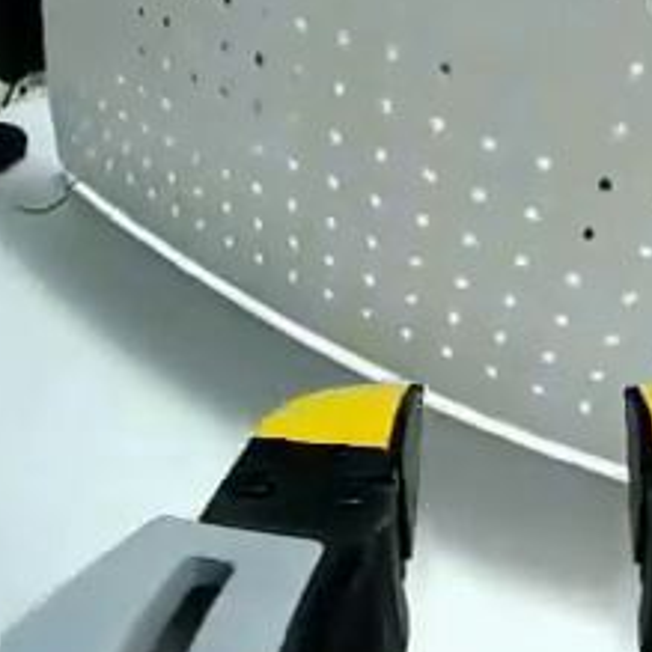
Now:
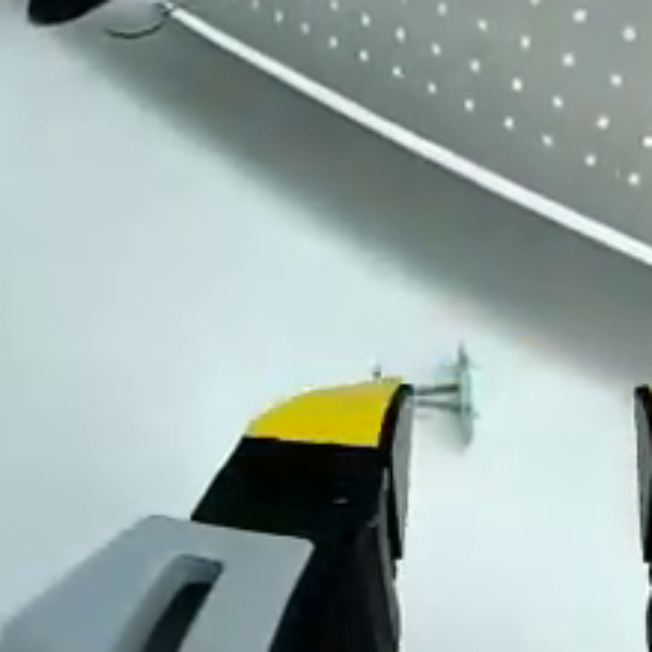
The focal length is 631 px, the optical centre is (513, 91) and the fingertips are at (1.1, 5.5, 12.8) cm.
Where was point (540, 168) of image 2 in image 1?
[447, 351]
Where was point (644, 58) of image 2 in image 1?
[549, 237]
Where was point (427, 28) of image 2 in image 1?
[320, 219]
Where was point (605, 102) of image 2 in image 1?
[511, 283]
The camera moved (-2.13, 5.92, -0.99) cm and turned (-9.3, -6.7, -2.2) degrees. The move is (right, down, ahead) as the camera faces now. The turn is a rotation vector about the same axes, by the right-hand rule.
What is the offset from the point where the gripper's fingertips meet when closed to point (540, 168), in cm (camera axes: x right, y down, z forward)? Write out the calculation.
Same point in image 1: (447, 351)
Lens distortion: too large to triangulate
Depth by eye ~ 35.5 cm
Right of the camera = (x - centre x) * depth / focal length = (540 - 513) * 35.5 / 631 = 1.5 cm
Down from the camera = (y - centre y) * depth / focal length = (168 - 91) * 35.5 / 631 = 4.3 cm
Offset = (right, down, depth) - fingertips = (1.5, 4.3, 35.5) - (1.1, 5.5, 12.8) = (0.4, -1.2, 22.7) cm
Between the fingers? no
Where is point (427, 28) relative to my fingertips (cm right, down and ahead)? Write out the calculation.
Same point in image 1: (320, 219)
Lens distortion: too large to triangulate
Depth by eye ~ 35.0 cm
Right of the camera ~ -4.9 cm
Down from the camera ~ -3.6 cm
Offset = (right, down, depth) - fingertips = (-4.9, -3.6, 35.0) - (1.1, 5.5, 12.8) = (-6.0, -9.1, 22.2) cm
Between the fingers? no
